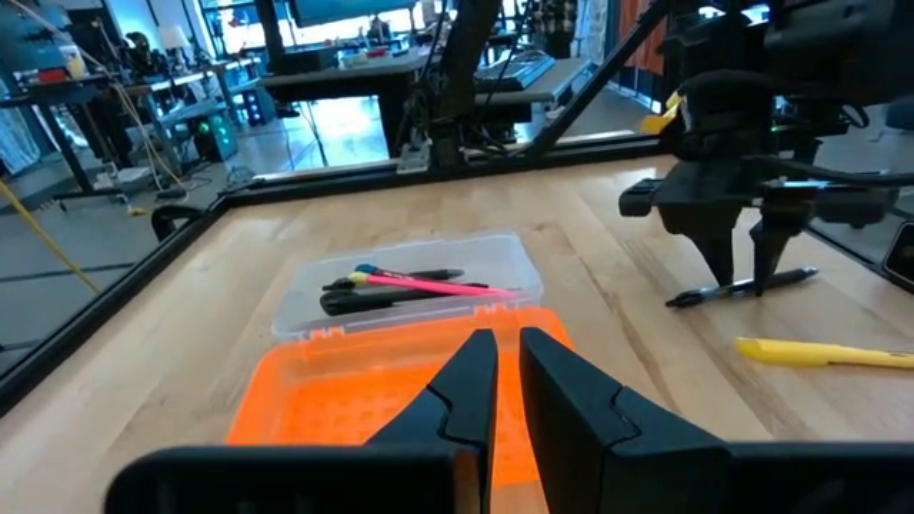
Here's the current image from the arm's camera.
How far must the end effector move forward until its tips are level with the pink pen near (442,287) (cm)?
27.6
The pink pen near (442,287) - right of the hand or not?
No.
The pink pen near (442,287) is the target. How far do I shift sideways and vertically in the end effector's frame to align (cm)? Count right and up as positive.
[-2.8, -10.4]
